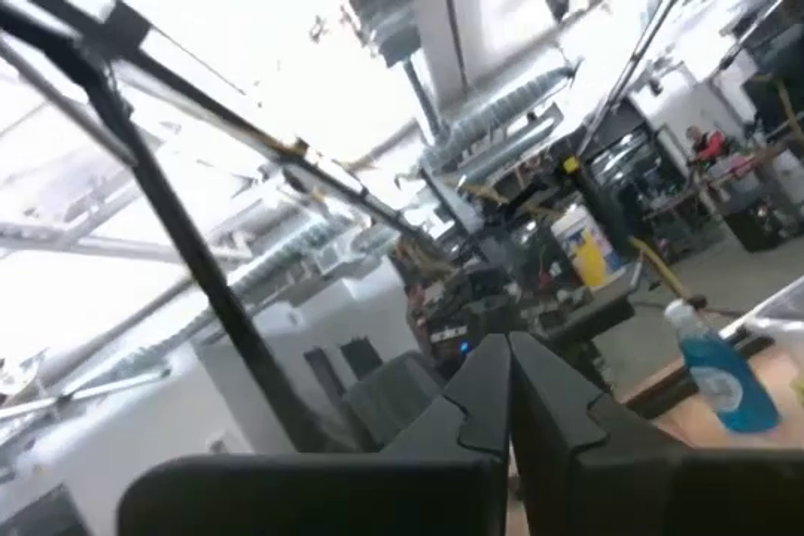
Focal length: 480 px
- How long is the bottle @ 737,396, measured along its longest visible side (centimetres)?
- around 17.0 centimetres
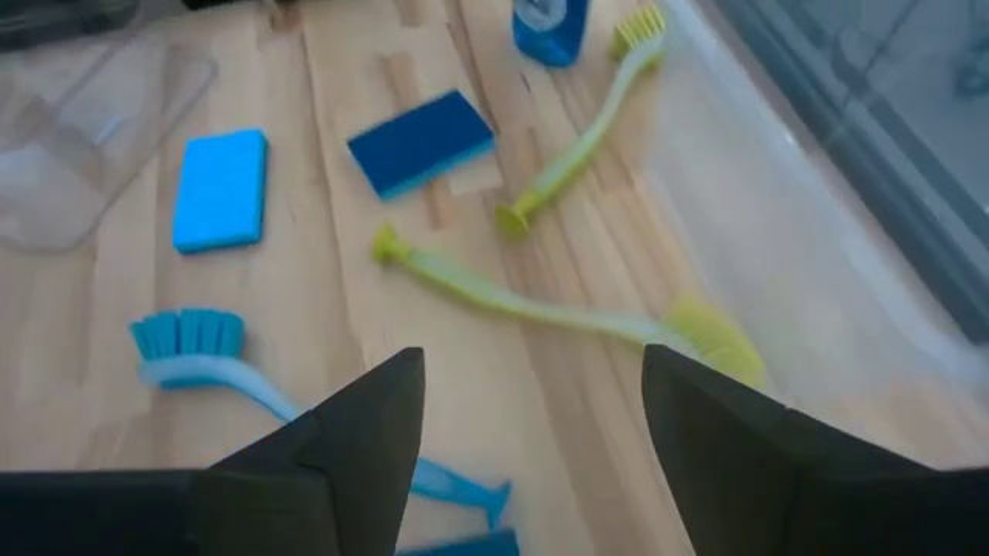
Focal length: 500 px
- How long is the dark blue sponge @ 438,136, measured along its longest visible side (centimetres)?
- around 10.3 centimetres
